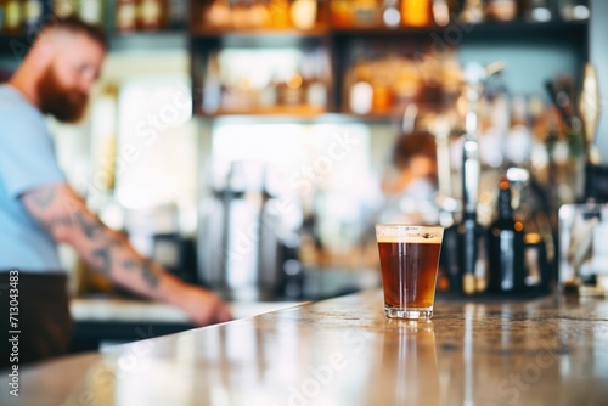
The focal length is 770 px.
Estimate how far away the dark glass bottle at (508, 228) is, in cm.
153.3
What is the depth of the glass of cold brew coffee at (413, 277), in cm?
99.3
